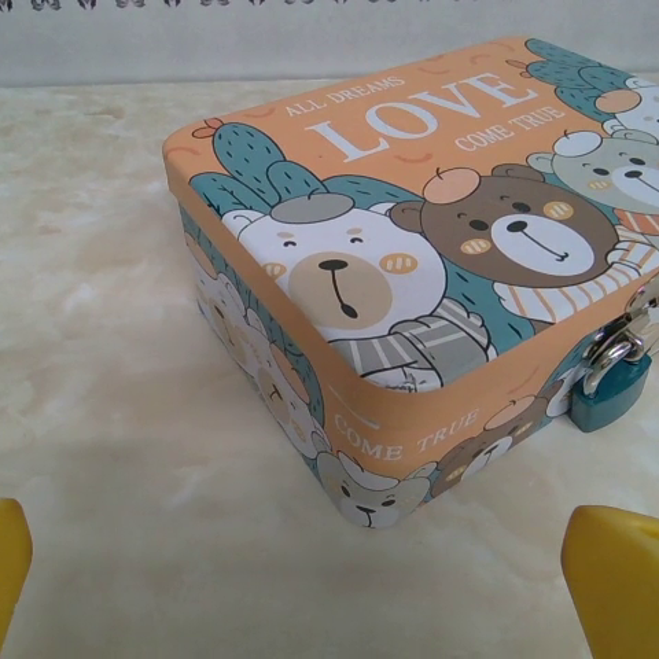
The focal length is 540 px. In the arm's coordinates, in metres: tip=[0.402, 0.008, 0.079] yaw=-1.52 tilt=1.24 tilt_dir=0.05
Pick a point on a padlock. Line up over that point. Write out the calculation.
Padlock: at (614, 391)
Going straight down, the gripper lands at: (290, 642)
Error right in the picture ≈ 0.100 m
Error up in the picture ≈ 0.064 m
Picture right, in the arm's axes = (cos(yaw), sin(yaw)) = (cos(-1.52), sin(-1.52)) = (0.051, -0.999)
Picture up, in the arm's axes = (-sin(yaw), cos(yaw)) = (0.999, 0.051)
Move = error right × picture right + error up × picture up = 0.100 × (0.051, -0.999) + 0.064 × (0.999, 0.051) = (0.069, -0.097) m
New position = tip + move = (0.402, 0.008) + (0.069, -0.097) = (0.471, -0.089) m
Distance to move = √(0.069² + (-0.097)²) = 0.119 m
Lined up already (within 0.02 m)? 0.119 ≥ 0.02, so no
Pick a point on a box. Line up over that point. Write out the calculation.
Box: at (409, 247)
Going straight down, the gripper lands at: (290, 642)
Error right in the picture ≈ 0.029 m
Error up in the picture ≈ 0.070 m
Picture right, in the arm's axes = (cos(yaw), sin(yaw)) = (cos(-1.52), sin(-1.52)) = (0.051, -0.999)
Picture up, in the arm's axes = (-sin(yaw), cos(yaw)) = (0.999, 0.051)
Move = error right × picture right + error up × picture up = 0.029 × (0.051, -0.999) + 0.070 × (0.999, 0.051) = (0.071, -0.025) m
New position = tip + move = (0.402, 0.008) + (0.071, -0.025) = (0.473, -0.017) m
Distance to move = √(0.071² + (-0.025)²) = 0.075 m
Lined up already (within 0.02 m)? 0.075 ≥ 0.02, so no
